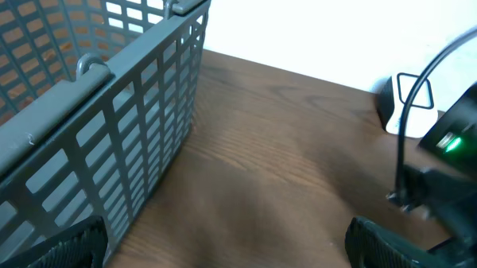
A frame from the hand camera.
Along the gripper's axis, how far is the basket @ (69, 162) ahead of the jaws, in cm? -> ~5.9 centimetres
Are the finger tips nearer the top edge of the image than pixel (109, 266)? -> yes
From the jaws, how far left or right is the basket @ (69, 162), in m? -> left by 0.091 metres
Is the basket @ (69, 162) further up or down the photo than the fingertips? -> up
